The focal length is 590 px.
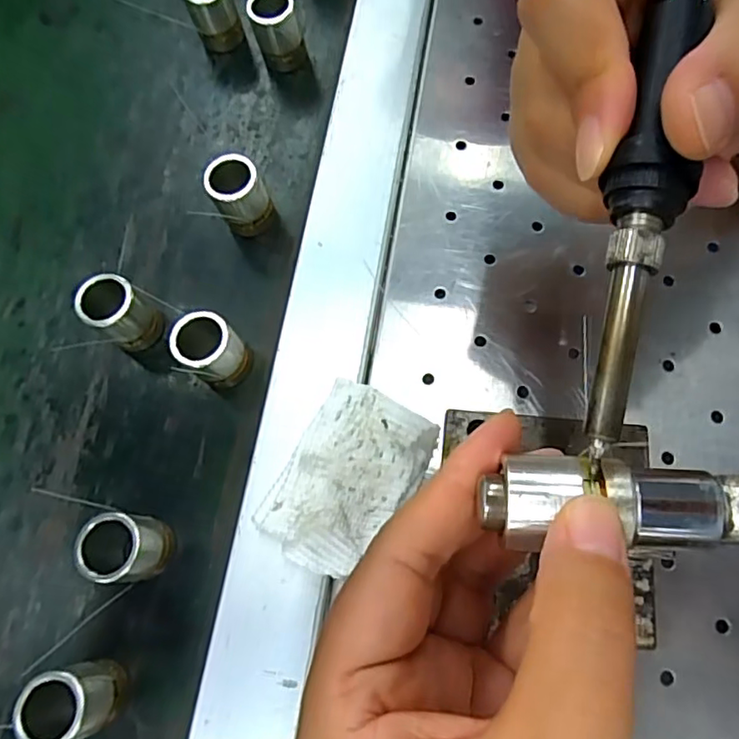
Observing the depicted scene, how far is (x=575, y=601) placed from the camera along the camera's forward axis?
11.2cm

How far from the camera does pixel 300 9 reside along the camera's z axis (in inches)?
12.81

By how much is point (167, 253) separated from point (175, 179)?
0.130 feet

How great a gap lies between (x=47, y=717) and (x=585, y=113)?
0.790ft

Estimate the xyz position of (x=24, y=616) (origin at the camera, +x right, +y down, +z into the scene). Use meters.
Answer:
(-0.130, 0.095, 0.240)

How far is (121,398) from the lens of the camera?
263mm

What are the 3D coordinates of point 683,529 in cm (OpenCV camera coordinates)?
(7.3, 3.7, 13.2)

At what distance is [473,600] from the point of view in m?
0.173

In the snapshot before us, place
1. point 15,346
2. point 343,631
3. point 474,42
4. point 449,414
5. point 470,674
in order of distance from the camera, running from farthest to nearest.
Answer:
point 474,42
point 15,346
point 449,414
point 470,674
point 343,631

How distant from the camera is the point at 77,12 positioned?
1.123 feet

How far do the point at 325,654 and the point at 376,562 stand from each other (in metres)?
0.022

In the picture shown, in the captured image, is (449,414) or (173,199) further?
(173,199)

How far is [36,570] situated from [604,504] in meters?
0.221

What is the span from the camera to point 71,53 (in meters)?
0.331

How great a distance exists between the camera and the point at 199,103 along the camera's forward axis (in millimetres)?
313

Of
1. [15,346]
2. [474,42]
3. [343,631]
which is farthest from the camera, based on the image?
[474,42]

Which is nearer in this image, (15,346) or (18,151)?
(15,346)

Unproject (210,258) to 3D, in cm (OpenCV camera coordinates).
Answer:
(-7.1, -5.1, 27.9)

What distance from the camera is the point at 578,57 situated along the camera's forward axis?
135mm

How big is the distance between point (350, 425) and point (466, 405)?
17.7cm

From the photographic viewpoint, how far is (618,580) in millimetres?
114

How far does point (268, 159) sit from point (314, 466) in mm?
156

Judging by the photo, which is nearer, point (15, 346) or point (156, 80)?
point (15, 346)
